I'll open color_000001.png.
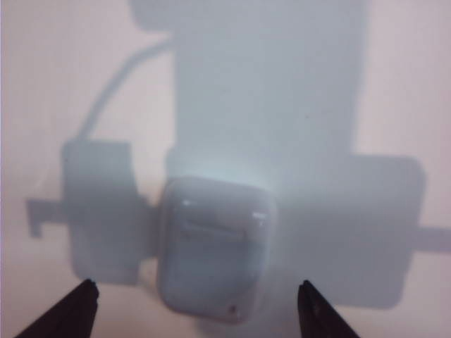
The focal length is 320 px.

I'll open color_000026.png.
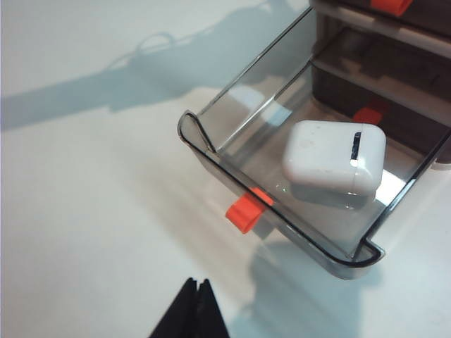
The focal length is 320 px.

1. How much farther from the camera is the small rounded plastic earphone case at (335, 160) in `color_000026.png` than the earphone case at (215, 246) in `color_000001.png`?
5.4 cm
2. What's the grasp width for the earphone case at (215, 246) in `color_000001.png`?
about 4.4 cm
